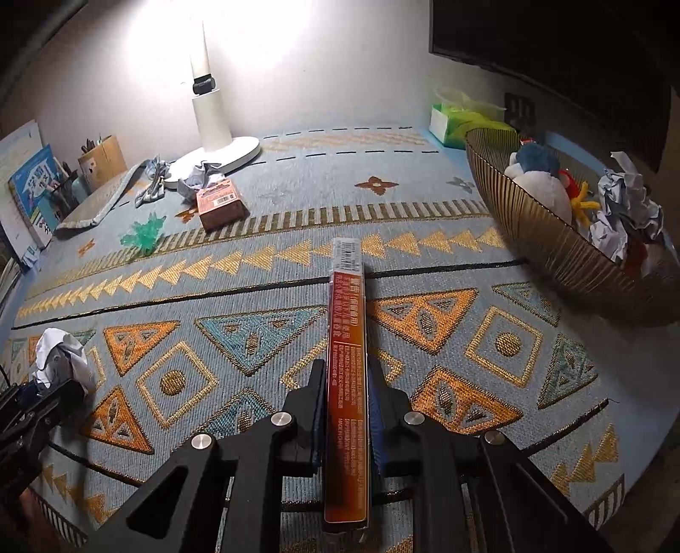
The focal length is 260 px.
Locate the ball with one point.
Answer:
[60, 353]

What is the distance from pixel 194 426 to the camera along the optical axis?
4.36 inches

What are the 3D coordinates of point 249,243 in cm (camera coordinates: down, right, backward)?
(-4.7, -7.6, -19.9)

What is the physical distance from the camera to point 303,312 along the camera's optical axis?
155 mm

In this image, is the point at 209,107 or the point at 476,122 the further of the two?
the point at 476,122

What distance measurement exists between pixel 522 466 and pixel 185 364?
16.7 cm

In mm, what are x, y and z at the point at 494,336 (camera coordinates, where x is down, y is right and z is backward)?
(22, 91, -139)

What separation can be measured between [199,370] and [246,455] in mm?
90

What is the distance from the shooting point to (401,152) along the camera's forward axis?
1.021ft

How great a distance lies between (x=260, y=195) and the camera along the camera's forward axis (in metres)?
0.246

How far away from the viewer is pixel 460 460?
0.206 ft

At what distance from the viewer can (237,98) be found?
32.4 cm

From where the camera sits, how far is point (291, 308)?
15.7 cm

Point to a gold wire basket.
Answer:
(565, 251)

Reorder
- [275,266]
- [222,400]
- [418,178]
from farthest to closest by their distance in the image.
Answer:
[418,178], [275,266], [222,400]

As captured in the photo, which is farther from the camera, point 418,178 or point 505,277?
point 418,178

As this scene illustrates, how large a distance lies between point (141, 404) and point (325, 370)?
119 mm

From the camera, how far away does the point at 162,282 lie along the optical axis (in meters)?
0.177

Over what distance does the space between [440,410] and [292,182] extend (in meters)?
0.255

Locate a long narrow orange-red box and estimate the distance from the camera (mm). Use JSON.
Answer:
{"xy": [347, 362], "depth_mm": 114}
